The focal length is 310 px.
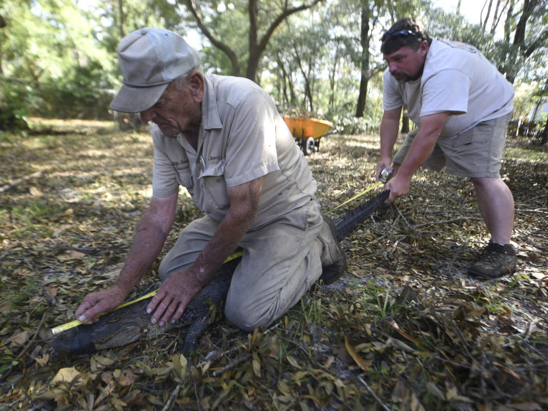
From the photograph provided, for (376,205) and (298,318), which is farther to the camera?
(376,205)

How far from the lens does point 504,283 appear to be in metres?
2.29

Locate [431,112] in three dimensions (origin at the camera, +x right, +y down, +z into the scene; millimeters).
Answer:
(1111, -658, 2191)

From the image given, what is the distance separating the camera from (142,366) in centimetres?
163

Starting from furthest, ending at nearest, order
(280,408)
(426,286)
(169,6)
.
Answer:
(169,6) > (426,286) > (280,408)

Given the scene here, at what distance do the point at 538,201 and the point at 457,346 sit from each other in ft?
10.6

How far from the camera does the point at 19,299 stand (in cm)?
211

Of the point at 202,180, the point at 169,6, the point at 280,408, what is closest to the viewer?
the point at 280,408

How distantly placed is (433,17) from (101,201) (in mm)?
14148

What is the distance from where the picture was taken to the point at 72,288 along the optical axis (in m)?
2.30

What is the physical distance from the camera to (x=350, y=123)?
54.3 feet

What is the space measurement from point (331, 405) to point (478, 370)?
0.65 m

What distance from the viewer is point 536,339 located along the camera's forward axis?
1.64m

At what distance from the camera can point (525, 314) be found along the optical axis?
1.93 metres

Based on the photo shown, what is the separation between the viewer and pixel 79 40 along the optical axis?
15.6 m

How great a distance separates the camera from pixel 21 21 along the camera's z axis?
43.7ft

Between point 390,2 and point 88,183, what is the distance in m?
8.90

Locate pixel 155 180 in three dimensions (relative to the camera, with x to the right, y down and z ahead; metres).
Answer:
(-0.82, -0.18, 2.15)

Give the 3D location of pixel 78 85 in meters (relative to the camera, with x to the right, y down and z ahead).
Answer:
(-8.98, -5.53, 14.29)

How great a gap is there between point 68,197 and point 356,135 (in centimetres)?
1448

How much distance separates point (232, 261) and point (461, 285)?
1620 mm

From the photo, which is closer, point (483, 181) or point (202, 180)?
point (202, 180)

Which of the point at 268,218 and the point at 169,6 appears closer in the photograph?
the point at 268,218
